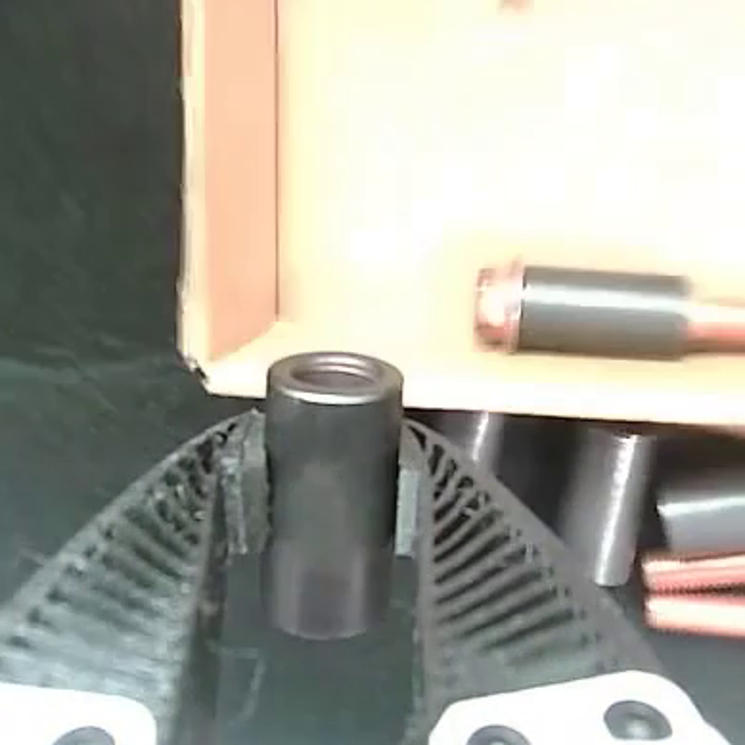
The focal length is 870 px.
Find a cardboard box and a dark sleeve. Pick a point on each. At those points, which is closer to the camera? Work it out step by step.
Cardboard box: at (226, 112), depth ≈ 19.4 cm
Dark sleeve: at (332, 516), depth ≈ 12.3 cm
Compare the depths: 12.3 < 19.4
Closer to the camera: dark sleeve
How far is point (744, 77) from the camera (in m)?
0.198
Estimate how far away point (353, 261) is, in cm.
22.9
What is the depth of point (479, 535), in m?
0.106
